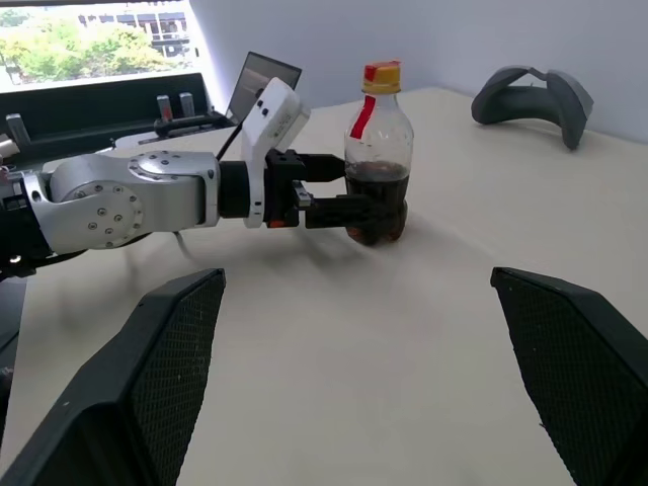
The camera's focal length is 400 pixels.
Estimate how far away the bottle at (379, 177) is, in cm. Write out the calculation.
Actual size ≈ 15.3 cm
Edge pixels: (379, 63), (379, 241)
Apparent size = 241 - 63 = 178 px
Depth = focal length × actual size / apparent size = 400 × 15.3 / 178 = 34.4 cm
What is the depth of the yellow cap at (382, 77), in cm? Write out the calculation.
Actual size ≈ 2.7 cm
Edge pixels: (363, 77), (399, 77)
Apparent size = 399 - 363 = 36 px
Depth = focal length × actual size / apparent size = 400 × 2.7 / 36 = 30.0 cm
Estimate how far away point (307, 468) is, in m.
0.212
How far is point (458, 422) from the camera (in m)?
0.229
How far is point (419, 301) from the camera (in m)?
0.315
